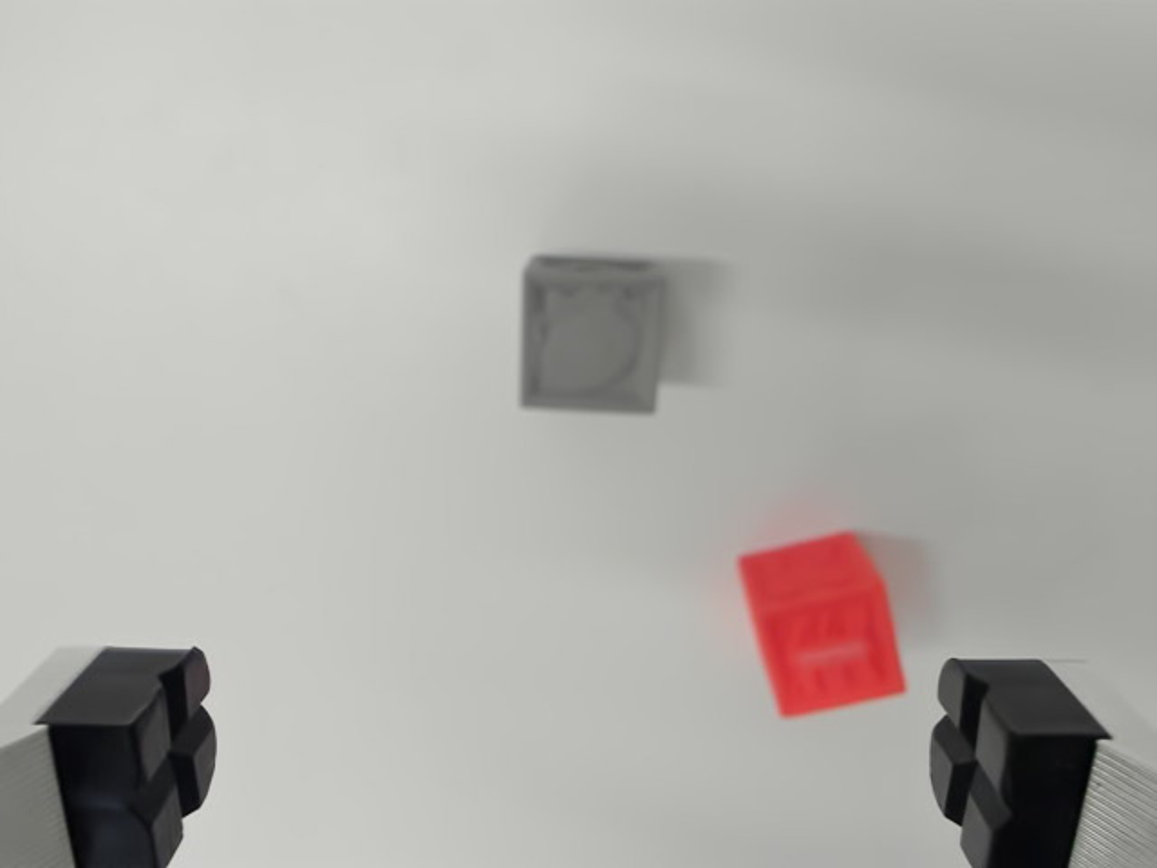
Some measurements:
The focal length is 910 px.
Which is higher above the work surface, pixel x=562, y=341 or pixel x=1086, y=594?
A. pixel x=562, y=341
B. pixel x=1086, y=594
A. pixel x=562, y=341

